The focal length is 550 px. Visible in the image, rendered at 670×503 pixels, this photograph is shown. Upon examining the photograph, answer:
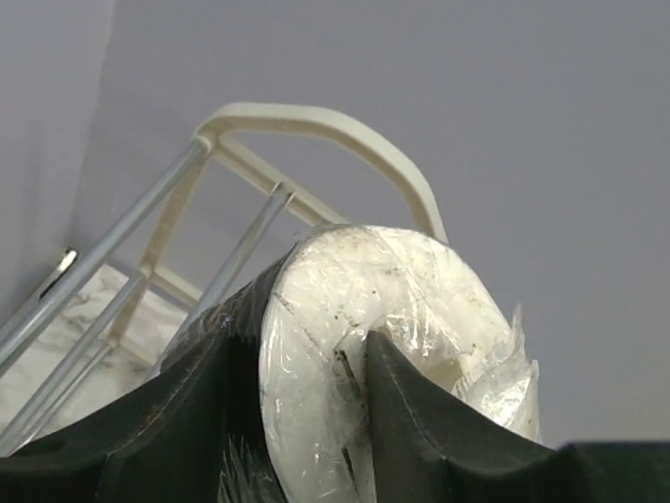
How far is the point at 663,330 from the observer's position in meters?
0.48

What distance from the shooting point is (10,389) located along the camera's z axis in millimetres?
521

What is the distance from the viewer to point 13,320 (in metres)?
0.58

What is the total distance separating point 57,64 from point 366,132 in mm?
232

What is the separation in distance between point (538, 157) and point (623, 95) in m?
0.07

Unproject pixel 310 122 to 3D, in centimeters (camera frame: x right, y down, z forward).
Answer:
(-1.4, -7.0, 30.1)

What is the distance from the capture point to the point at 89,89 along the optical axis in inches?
17.88

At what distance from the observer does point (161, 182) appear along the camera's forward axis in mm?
302

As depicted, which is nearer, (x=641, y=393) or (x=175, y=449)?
(x=175, y=449)

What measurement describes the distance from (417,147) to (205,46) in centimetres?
17.9

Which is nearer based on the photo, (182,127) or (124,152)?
(182,127)

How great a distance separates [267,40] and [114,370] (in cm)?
38.6

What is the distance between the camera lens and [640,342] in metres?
0.50

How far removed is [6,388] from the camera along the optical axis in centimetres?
52.0

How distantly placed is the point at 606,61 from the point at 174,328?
0.51m

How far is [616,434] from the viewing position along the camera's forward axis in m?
0.59

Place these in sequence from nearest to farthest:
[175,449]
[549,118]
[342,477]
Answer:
[175,449]
[342,477]
[549,118]

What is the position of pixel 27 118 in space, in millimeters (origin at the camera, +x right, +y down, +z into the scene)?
(-216, -93, 377)

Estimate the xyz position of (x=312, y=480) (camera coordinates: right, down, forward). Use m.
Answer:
(-0.005, 0.050, 0.117)

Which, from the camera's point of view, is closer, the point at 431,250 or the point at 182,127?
the point at 431,250

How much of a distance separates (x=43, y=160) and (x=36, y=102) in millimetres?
79

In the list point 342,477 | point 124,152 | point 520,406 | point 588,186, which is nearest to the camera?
point 342,477

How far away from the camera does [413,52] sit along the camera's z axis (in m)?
0.38
